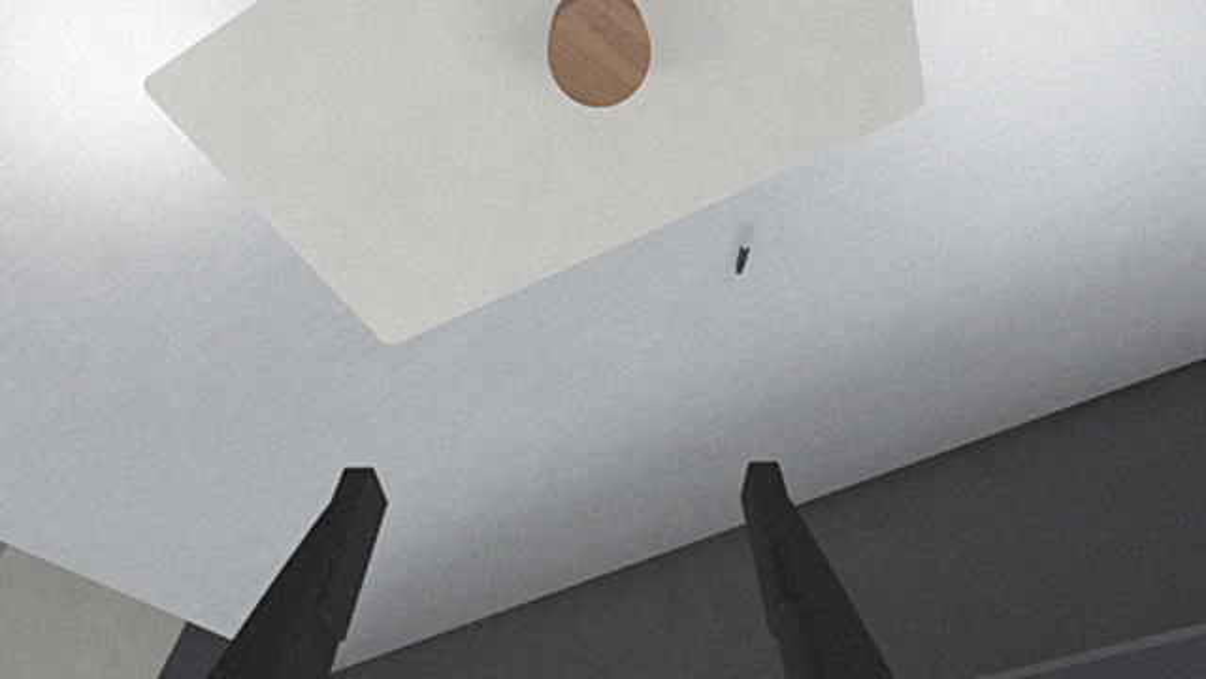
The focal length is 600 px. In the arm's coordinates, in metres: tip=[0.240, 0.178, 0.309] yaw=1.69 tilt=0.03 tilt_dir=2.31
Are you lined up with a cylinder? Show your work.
Cylinder: pixel (598, 51)
Where the gripper would land: (573, 90)
Offset right in the image ≈ 0.015 m
Offset up in the image ≈ 0.031 m
Image right, in the arm's axes = (cos(yaw), sin(yaw)) = (cos(1.69), sin(1.69)) = (-0.119, 0.993)
Image up, in the arm's axes = (-sin(yaw), cos(yaw)) = (-0.993, -0.119)
Move = offset right × image right + offset up × image up = 0.015 × (-0.119, 0.993) + 0.031 × (-0.993, -0.119) = (-0.033, 0.011) m
Goal = tip + move = (0.240, 0.178) + (-0.033, 0.011) = (0.207, 0.189) m
Length of the move = √((-0.033)² + 0.011²) = 0.035 m
Lined up (within 0.02 m)? 0.035 ≥ 0.02, so no
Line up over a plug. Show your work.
Plug: pixel (743, 251)
Where the gripper would land: (573, 90)
Offset right in the image ≈ 0.119 m
Offset up in the image ≈ -0.114 m
Image right, in the arm's axes = (cos(yaw), sin(yaw)) = (cos(1.69), sin(1.69)) = (-0.119, 0.993)
Image up, in the arm's axes = (-sin(yaw), cos(yaw)) = (-0.993, -0.119)
Move = offset right × image right + offset up × image up = 0.119 × (-0.119, 0.993) + (-0.114) × (-0.993, -0.119) = (0.099, 0.132) m
Goal = tip + move = (0.240, 0.178) + (0.099, 0.132) = (0.339, 0.310) m
Length of the move = √(0.099² + 0.132²) = 0.165 m
Lined up before moving (within 0.02 m)? 0.165 ≥ 0.02, so no
